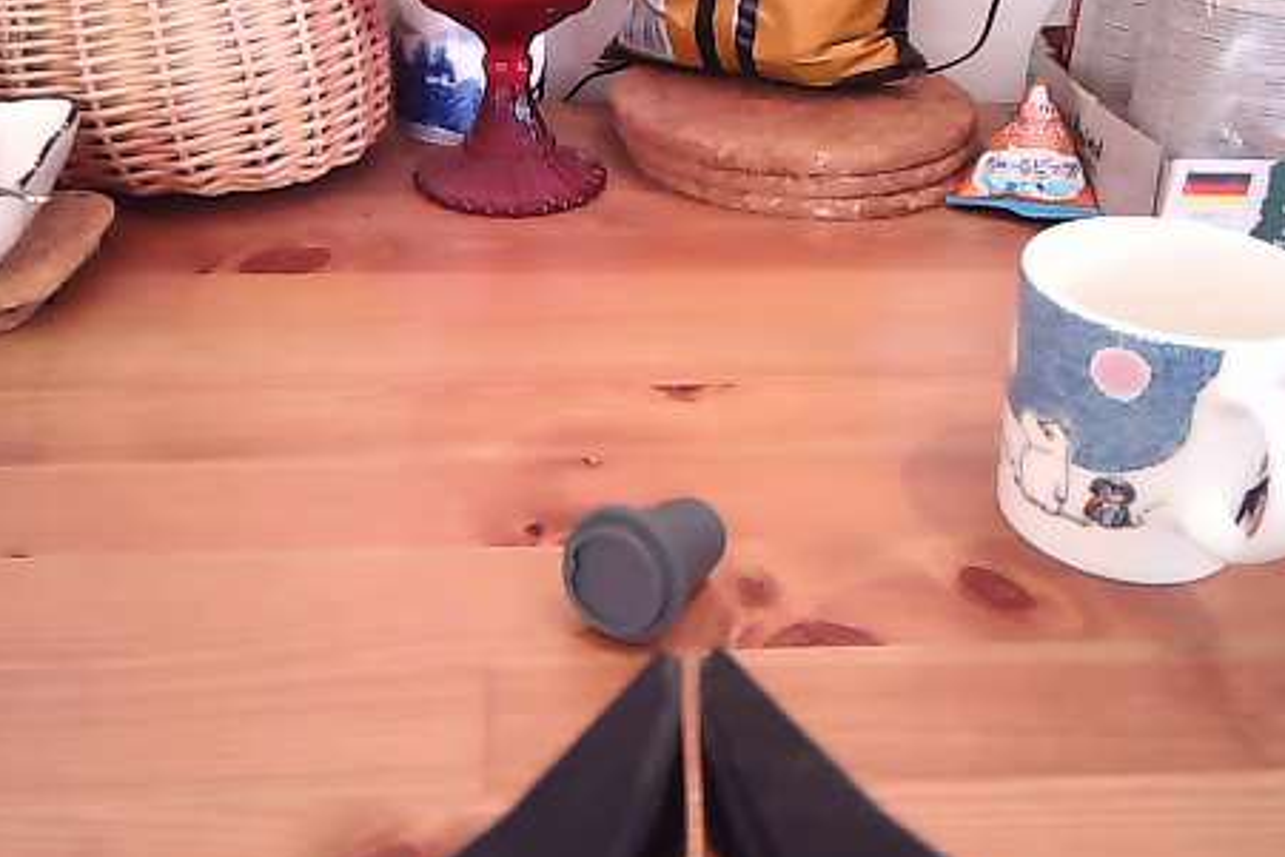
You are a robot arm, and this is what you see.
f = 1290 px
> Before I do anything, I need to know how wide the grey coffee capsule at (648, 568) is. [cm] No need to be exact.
4 cm
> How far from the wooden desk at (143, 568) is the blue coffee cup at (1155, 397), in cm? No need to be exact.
29 cm
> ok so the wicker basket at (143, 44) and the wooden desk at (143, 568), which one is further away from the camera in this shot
The wicker basket
